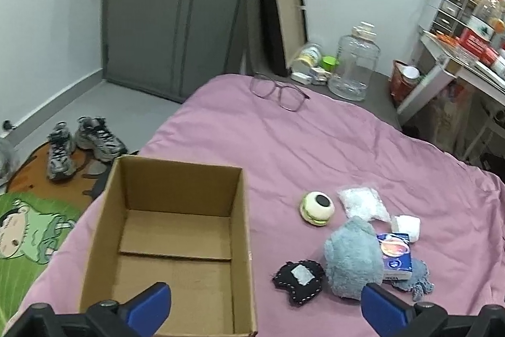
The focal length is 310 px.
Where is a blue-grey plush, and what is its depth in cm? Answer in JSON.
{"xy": [352, 254], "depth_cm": 35.4}
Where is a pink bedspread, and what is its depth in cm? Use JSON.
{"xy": [476, 246], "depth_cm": 50.8}
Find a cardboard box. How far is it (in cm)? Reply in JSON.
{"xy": [173, 221], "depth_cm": 41.0}
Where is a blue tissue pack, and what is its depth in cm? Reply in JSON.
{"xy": [395, 245], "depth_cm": 42.4}
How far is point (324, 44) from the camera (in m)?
1.093
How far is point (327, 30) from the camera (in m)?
1.053
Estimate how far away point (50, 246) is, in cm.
80.6
